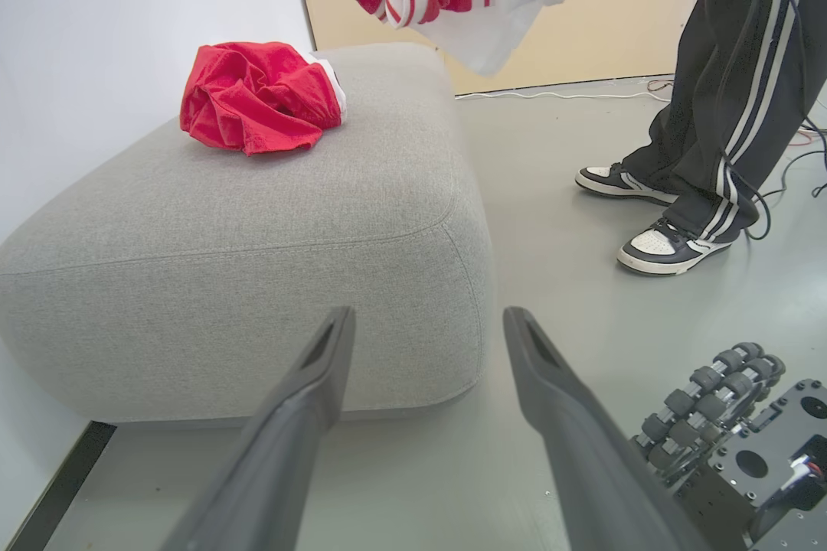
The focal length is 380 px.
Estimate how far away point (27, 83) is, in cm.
44.6
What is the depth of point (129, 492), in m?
0.466
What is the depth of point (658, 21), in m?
1.581
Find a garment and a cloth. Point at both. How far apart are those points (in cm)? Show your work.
Garment: pixel (752, 127), depth ~ 57.3 cm
Cloth: pixel (265, 96), depth ~ 39.4 cm
Difference across the image ~ 68.1 cm
Depth difference = 57.3 - 39.4 = 17.9 cm
Straight-line distance = sqrt(difference across the image**2 + depth difference**2) = sqrt(68.1**2 + 17.9**2) = 70.4 cm
